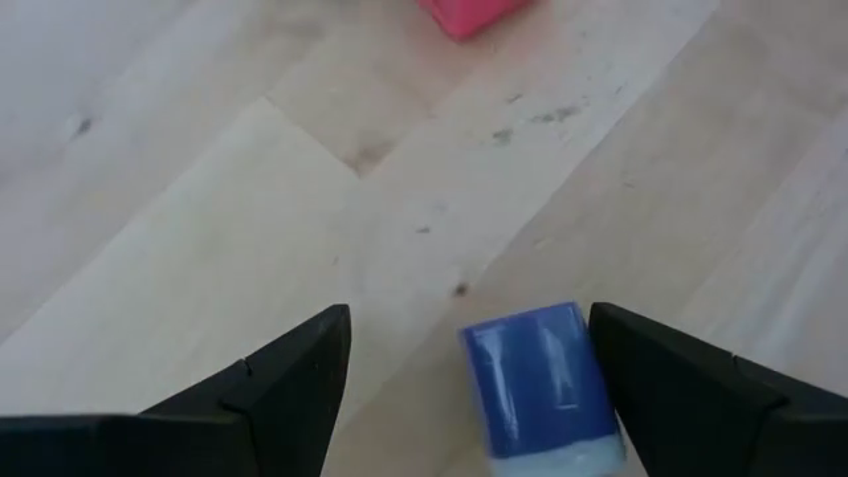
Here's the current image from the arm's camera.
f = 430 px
**How close are the fingertips to the pink block, distance-wise in cm?**
9.2

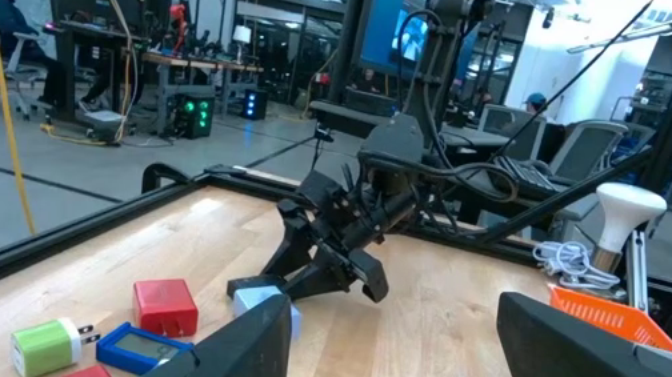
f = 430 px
**How close are the fingertips to the red block at (164, 305), distance-wise in cm?**
31.1

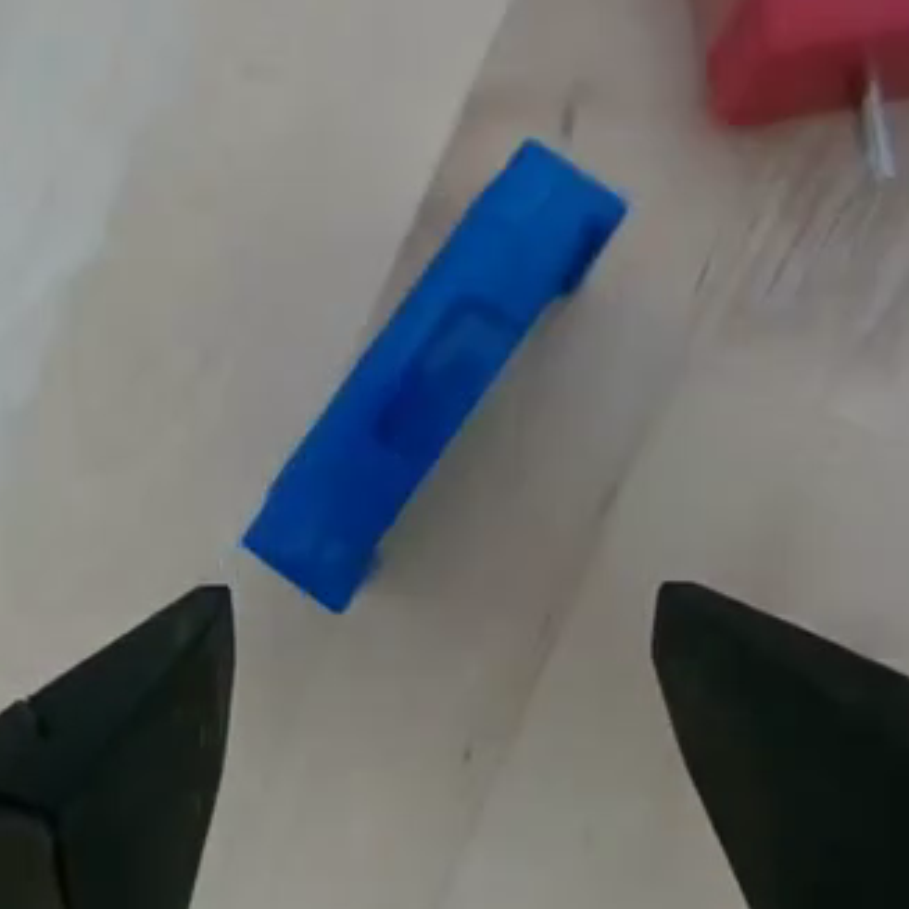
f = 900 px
**How close are the fingertips to the blue plastic block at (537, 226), distance-wise in cm?**
4.8

